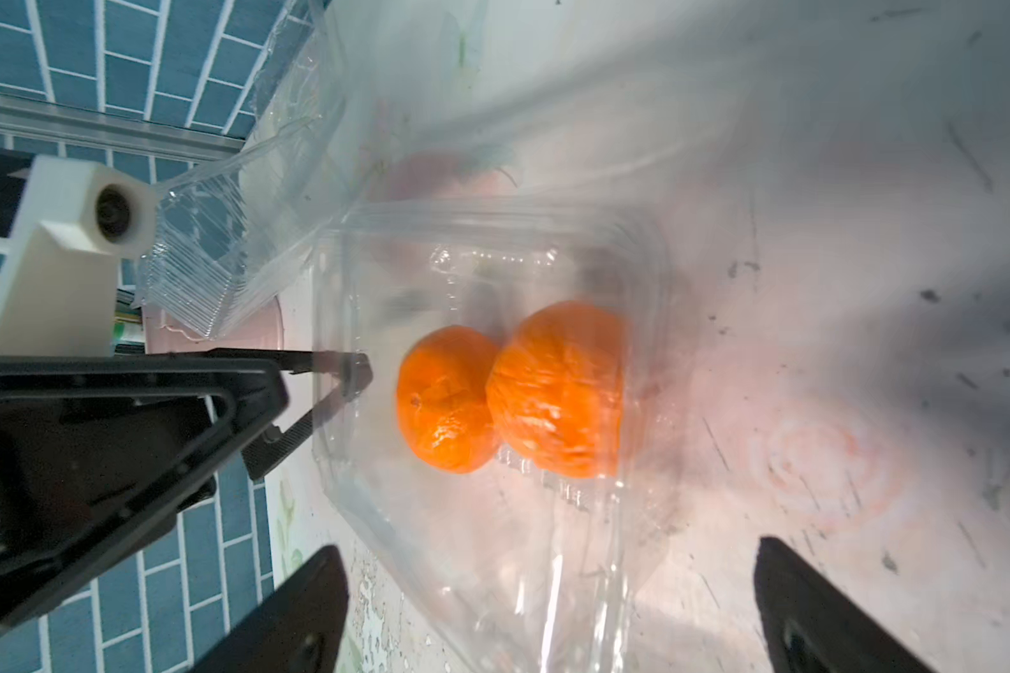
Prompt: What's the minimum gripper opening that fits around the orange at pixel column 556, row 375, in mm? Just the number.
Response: 50

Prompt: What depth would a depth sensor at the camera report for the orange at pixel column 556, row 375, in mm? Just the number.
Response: 144

